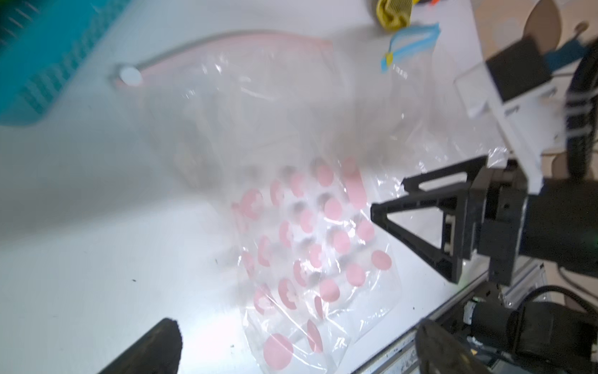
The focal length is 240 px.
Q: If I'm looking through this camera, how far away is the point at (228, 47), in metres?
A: About 0.272 metres from the camera.
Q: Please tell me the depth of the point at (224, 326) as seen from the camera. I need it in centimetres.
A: Looks like 23.6 centimetres.
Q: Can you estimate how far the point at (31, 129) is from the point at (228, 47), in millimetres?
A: My estimate is 189 millimetres.
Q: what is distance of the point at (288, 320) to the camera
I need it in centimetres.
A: It's about 26.6 centimetres away.
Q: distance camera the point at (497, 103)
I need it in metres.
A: It's roughly 0.167 metres from the lens.
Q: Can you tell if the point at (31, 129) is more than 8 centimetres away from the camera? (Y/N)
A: Y
